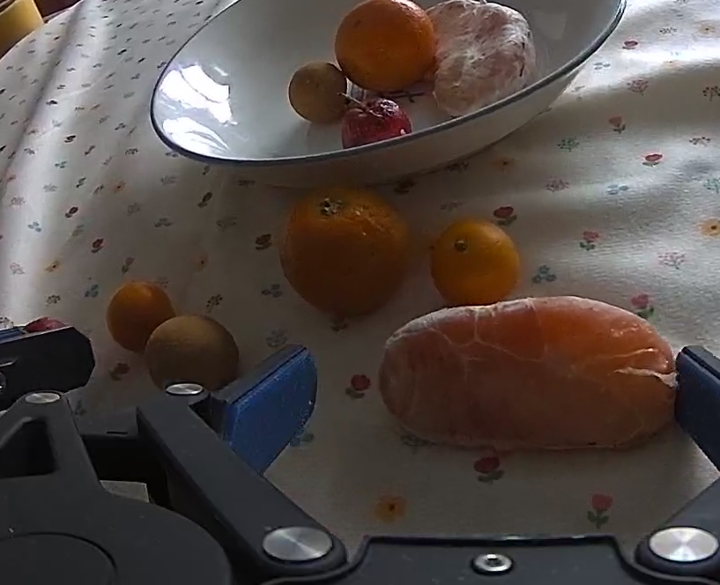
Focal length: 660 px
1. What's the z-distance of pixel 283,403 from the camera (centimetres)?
roughly 12.6 centimetres
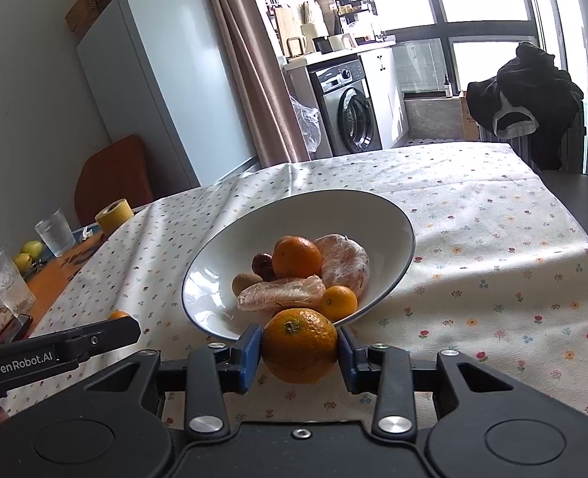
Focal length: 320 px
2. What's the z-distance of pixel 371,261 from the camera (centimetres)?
roughly 27.0 centimetres
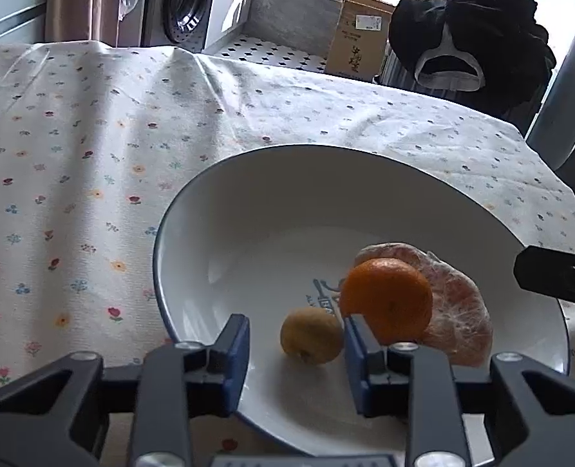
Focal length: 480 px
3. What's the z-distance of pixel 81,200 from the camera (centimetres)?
roughly 25.5 centimetres
